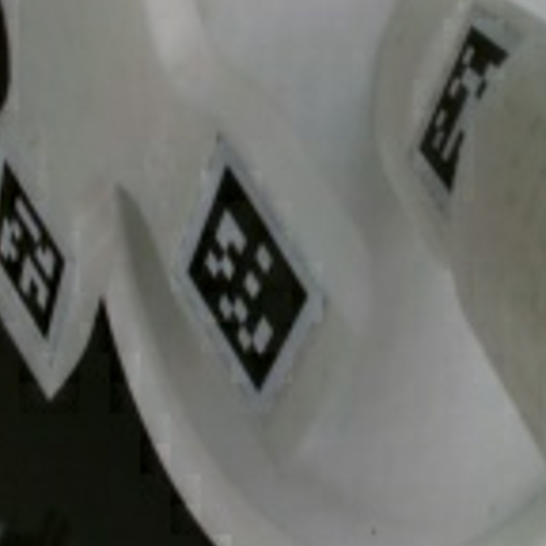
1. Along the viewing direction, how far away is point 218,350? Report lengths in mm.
121mm.
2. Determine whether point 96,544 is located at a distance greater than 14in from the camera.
No.
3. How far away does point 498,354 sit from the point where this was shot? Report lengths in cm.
10.9cm.
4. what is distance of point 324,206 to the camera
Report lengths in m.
0.107m.
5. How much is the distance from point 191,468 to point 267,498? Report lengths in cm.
2.7cm.
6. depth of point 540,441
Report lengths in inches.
3.9in.
